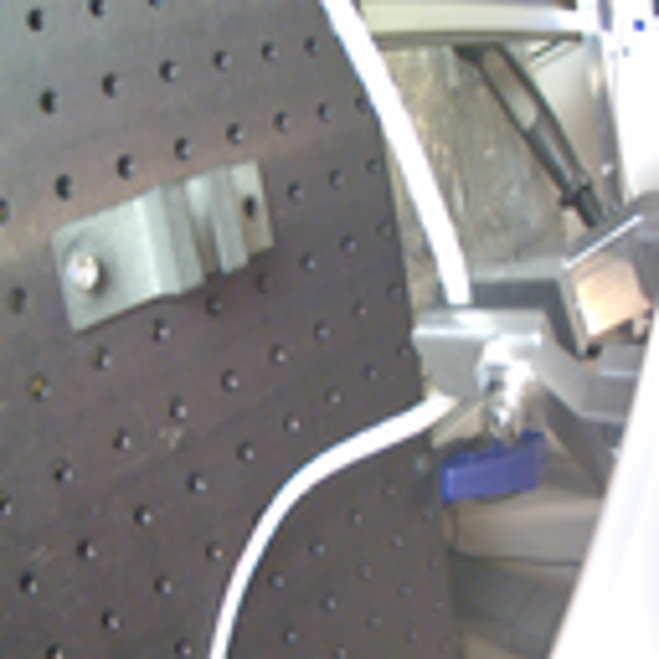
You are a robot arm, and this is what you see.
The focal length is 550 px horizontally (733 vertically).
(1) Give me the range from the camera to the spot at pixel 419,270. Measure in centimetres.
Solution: ~58.6 cm
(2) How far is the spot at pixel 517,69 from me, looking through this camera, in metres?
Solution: ~0.480 m
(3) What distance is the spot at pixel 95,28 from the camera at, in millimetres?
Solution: ~186 mm
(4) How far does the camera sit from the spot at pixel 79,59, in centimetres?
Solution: ~18.3 cm
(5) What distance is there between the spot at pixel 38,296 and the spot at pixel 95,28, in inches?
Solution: ~3.1 in
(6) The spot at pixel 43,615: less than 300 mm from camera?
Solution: yes
